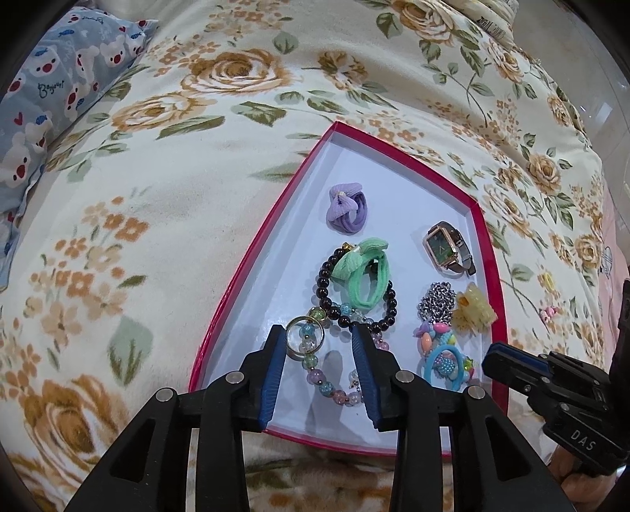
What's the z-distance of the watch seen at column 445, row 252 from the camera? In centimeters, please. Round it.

20cm

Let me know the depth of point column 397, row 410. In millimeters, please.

66mm

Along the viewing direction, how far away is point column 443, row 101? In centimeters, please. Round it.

39cm

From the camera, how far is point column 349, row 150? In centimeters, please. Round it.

26cm

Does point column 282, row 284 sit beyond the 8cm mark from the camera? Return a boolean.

true

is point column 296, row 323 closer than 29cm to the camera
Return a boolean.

true

